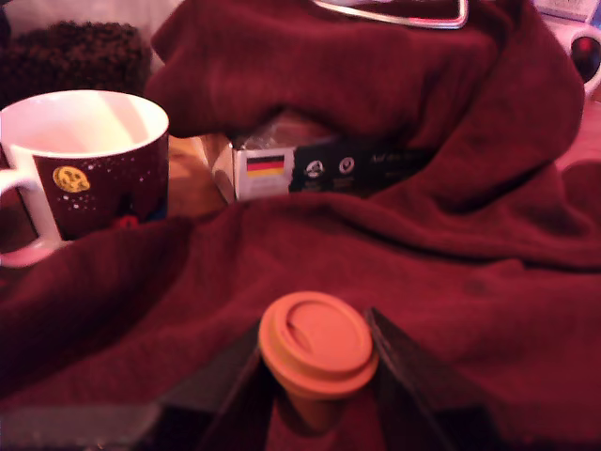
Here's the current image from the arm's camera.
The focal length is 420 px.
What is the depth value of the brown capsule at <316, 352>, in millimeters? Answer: 96 millimeters
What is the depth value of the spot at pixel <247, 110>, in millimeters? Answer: 247 millimeters
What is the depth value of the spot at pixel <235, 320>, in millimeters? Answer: 198 millimeters
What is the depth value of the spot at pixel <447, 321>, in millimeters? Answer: 212 millimeters
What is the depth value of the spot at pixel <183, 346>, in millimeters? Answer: 190 millimeters
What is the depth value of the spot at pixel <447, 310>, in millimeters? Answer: 218 millimeters
